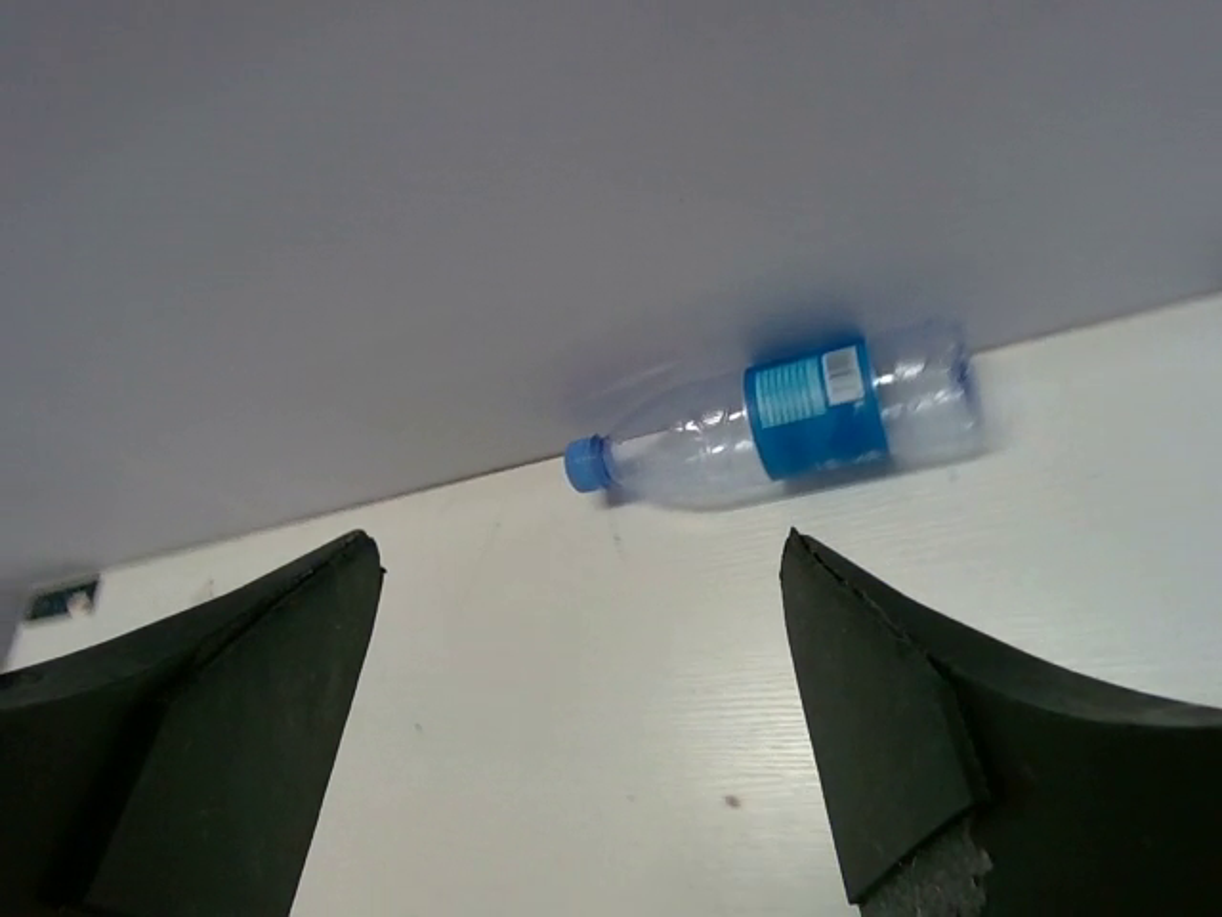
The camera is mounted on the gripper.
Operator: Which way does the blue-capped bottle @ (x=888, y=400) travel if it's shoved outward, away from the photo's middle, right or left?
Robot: right
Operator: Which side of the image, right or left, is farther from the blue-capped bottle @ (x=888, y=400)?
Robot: left
